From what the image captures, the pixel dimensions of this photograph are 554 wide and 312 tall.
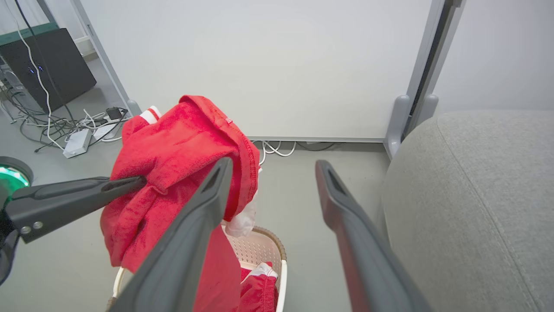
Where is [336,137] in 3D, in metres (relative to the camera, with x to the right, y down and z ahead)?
(0.223, -0.062, 0.772)

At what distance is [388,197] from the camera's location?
0.453m

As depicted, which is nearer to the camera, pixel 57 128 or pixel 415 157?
pixel 415 157

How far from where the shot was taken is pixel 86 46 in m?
2.363

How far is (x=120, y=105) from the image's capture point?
1.419 metres

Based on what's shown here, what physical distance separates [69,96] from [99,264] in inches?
64.32

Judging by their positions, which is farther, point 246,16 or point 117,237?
point 246,16

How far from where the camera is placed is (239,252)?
50.2cm

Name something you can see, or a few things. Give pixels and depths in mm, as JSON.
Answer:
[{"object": "black box", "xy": [56, 65], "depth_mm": 1422}, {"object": "basket", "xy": [260, 247], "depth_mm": 456}]

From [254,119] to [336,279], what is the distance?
0.555 metres

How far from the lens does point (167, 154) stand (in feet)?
0.511

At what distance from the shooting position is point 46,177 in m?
0.890

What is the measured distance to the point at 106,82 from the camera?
1.801 m

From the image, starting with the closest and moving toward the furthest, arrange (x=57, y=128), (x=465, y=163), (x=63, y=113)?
(x=465, y=163) < (x=57, y=128) < (x=63, y=113)

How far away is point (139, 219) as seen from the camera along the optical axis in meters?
0.155

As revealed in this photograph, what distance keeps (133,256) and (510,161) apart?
0.414m

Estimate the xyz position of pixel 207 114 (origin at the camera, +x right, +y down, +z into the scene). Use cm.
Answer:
(-5.8, -3.5, 18.3)

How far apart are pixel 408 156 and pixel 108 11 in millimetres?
888
